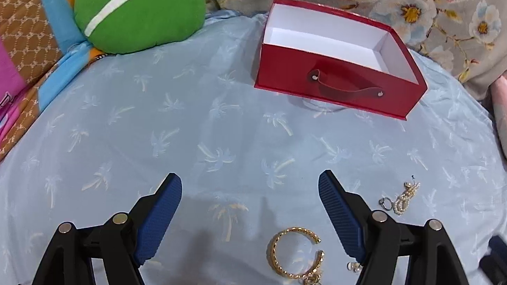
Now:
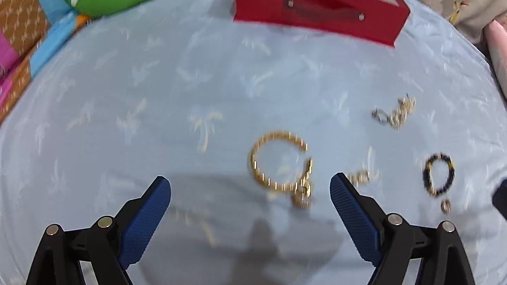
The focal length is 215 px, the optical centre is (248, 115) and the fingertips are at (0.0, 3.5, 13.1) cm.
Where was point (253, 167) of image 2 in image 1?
[271, 258]
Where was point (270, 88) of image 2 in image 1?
[290, 177]
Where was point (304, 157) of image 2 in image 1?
[317, 248]
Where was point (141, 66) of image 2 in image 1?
[159, 132]
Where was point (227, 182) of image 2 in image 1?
[247, 268]
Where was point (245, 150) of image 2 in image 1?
[264, 241]
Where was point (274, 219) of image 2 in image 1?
out of view
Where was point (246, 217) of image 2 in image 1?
out of view
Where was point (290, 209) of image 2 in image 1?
out of view
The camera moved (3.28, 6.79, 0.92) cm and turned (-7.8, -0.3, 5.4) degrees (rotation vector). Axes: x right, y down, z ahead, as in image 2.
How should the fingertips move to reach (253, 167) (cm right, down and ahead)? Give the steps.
Same point in image 1: (271, 258)
Lens distortion: too large to triangulate
Estimated depth: about 19.0 cm
Right of the camera = (x - centre x) * depth / focal length = (253 - 248) * 19.0 / 215 = 0.4 cm
Down from the camera = (y - centre y) * depth / focal length = (167 - 115) * 19.0 / 215 = 4.6 cm
From the fingertips = (right, down, depth) - fingertips = (0.4, 4.6, 19.0) - (0.0, 3.5, 13.1) = (0.4, 1.1, 5.9) cm
Would the fingertips close on that exact spot? no
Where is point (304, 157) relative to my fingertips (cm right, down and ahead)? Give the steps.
Same point in image 1: (317, 248)
Lens distortion: too large to triangulate
Estimated depth: about 19.9 cm
Right of the camera: about 5.4 cm
Down from the camera: about 4.1 cm
From the fingertips = (right, down, depth) - fingertips = (5.4, 4.1, 19.9) - (0.0, 3.5, 13.1) = (5.4, 0.6, 6.8) cm
Would the fingertips close on that exact spot? no
